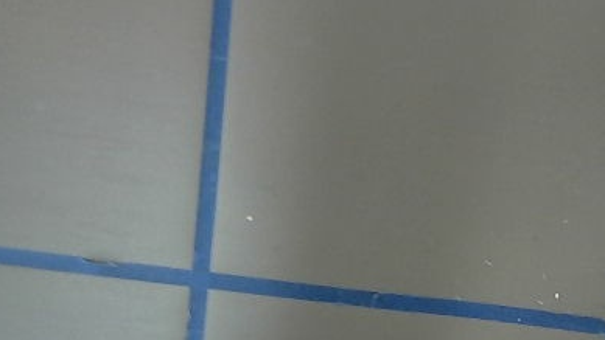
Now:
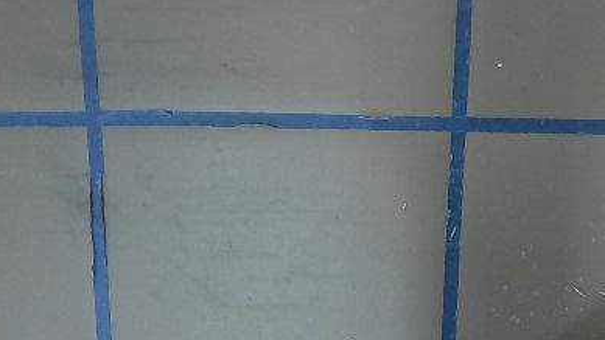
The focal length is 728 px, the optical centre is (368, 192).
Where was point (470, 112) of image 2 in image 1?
[214, 267]
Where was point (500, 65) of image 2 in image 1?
[250, 219]
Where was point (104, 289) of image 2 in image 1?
out of view
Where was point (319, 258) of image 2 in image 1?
out of view
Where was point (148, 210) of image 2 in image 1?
out of view
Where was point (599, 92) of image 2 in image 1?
[363, 260]
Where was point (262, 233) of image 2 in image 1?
out of view
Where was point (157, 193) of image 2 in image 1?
out of view
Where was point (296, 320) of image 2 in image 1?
out of view
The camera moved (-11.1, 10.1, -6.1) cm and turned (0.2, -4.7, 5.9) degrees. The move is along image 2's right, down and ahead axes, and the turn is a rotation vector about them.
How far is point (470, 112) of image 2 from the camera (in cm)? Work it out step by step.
Match in image 1: (214, 267)
Lens distortion: small
With the camera's turn undone = (214, 267) rotated by (-0.2, 4.7, -5.9) degrees = (284, 281)
Parallax in x = 284 - 470 = -186 px
Pixels from centre = 284 - 368 = -84 px
Depth = (focal length * move right - pixels from centre * move ahead) / parallax = (728 * (-11.1) - (-84) * (-6.1)) / (-186) = (-8080.8 - 512.4) / (-186) = -8593.2 / (-186) = 46.2 cm
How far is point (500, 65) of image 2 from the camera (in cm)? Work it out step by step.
Match in image 1: (250, 219)
Lens distortion: small
With the camera's turn undone = (250, 219) rotated by (-0.2, 4.7, -5.9) degrees = (314, 230)
Parallax in x = 314 - 500 = -186 px
Pixels from centre = 314 - 368 = -54 px
Depth = (focal length * move right - pixels from centre * move ahead) / parallax = (728 * (-11.1) - (-54) * (-6.1)) / (-186) = (-8080.8 - 329.4) / (-186) = -8410.2 / (-186) = 45.2 cm
